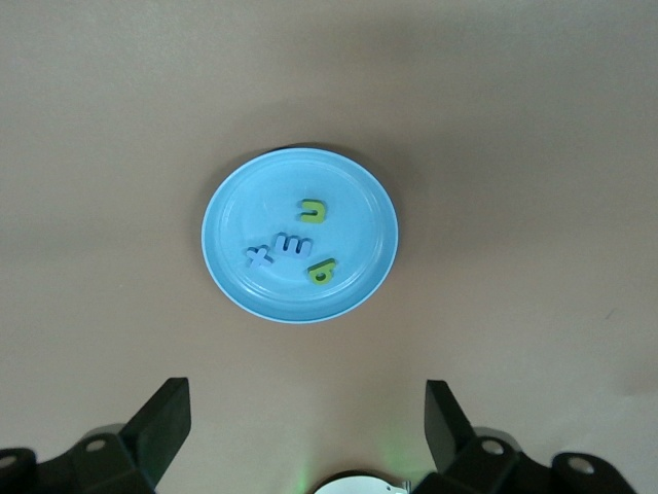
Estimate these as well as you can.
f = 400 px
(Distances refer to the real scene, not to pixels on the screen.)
the spot at pixel (148, 475)–the spot at pixel (203, 472) distance:
22 in
the spot at pixel (517, 363) / the spot at pixel (547, 218) distance:
9 in
line length the spot at pixel (440, 327) to the spot at pixel (266, 147):
12 in
depth to the spot at pixel (81, 223):
16 in
